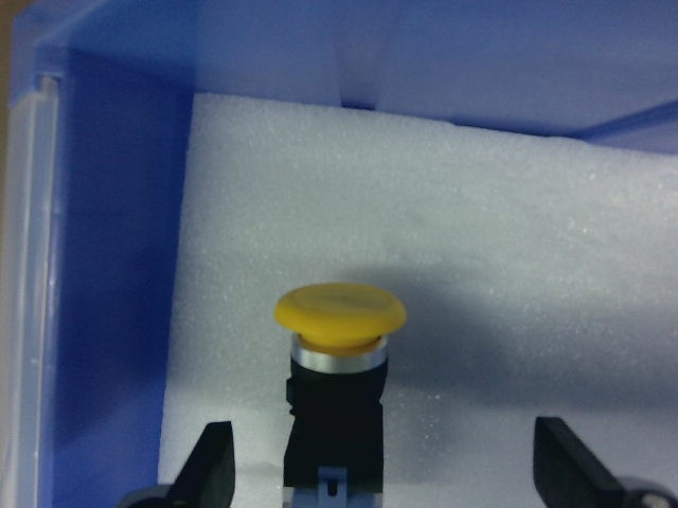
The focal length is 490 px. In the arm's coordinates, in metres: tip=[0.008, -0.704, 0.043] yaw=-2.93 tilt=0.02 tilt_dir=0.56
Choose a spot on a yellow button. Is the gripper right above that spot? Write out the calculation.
Yellow button: pixel (335, 314)
Spot straight below the gripper: (379, 431)
Offset right in the picture ≈ -0.013 m
Offset up in the picture ≈ 0.044 m
Picture right, in the arm's axes = (cos(yaw), sin(yaw)) = (cos(-2.93), sin(-2.93)) = (-0.978, -0.210)
Picture up, in the arm's axes = (-sin(yaw), cos(yaw)) = (0.210, -0.978)
Move = offset right × picture right + offset up × picture up = -0.013 × (-0.978, -0.210) + 0.044 × (0.210, -0.978) = (0.022, -0.040) m
Target = tip + move = (0.008, -0.704) + (0.022, -0.040) = (0.030, -0.744) m
Distance to move = √(0.022² + (-0.040)²) = 0.046 m
Lined up (within 0.02 m)? 0.046 ≥ 0.02, so no
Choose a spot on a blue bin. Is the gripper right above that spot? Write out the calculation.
Blue bin: pixel (109, 73)
Spot straight below the gripper: (379, 431)
Offset right in the picture ≈ -0.075 m
Offset up in the picture ≈ 0.110 m
Picture right, in the arm's axes = (cos(yaw), sin(yaw)) = (cos(-2.93), sin(-2.93)) = (-0.978, -0.210)
Picture up, in the arm's axes = (-sin(yaw), cos(yaw)) = (0.210, -0.978)
Move = offset right × picture right + offset up × picture up = -0.075 × (-0.978, -0.210) + 0.110 × (0.210, -0.978) = (0.096, -0.092) m
Target = tip + move = (0.008, -0.704) + (0.096, -0.092) = (0.104, -0.796) m
Distance to move = √(0.096² + (-0.092)²) = 0.133 m
Lined up (within 0.02 m)? 0.133 ≥ 0.02, so no
